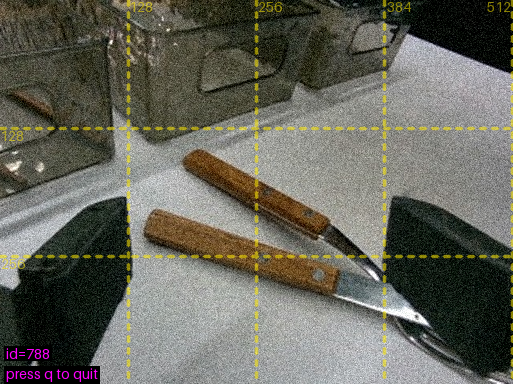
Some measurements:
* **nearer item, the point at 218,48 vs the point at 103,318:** point at 103,318
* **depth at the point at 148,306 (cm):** 15
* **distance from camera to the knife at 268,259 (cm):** 17
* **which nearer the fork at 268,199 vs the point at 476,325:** point at 476,325
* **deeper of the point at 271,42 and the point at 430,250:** point at 271,42
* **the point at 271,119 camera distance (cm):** 29
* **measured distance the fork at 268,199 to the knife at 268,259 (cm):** 4
